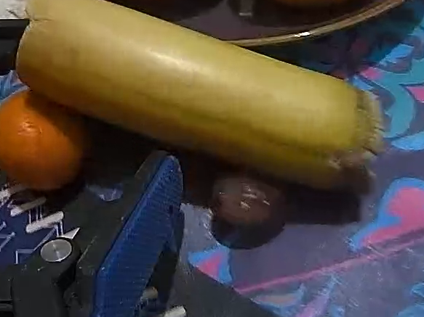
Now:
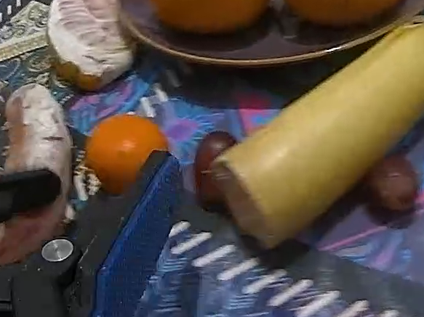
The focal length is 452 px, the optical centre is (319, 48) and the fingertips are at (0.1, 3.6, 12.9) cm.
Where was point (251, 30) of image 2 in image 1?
[196, 0]
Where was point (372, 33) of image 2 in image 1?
[344, 19]
